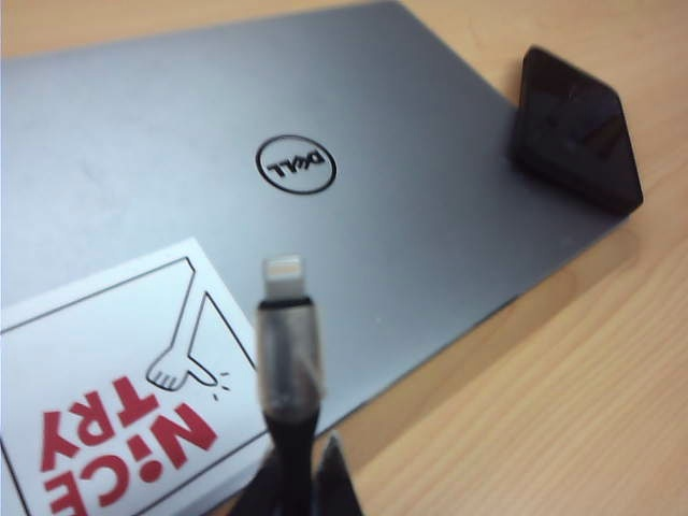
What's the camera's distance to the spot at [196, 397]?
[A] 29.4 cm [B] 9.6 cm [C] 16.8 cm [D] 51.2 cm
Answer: [C] 16.8 cm
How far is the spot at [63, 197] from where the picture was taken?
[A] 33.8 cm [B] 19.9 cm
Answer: [B] 19.9 cm
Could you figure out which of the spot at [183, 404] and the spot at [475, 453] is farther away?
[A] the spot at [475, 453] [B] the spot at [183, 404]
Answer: [A] the spot at [475, 453]
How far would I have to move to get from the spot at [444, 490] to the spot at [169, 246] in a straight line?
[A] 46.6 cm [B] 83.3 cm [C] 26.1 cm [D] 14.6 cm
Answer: [D] 14.6 cm
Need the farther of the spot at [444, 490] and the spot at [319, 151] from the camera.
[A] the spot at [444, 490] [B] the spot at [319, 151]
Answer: [B] the spot at [319, 151]
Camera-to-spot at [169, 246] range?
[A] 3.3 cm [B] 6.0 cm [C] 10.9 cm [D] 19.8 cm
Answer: [D] 19.8 cm
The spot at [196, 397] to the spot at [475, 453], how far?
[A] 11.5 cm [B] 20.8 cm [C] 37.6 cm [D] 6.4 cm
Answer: [A] 11.5 cm
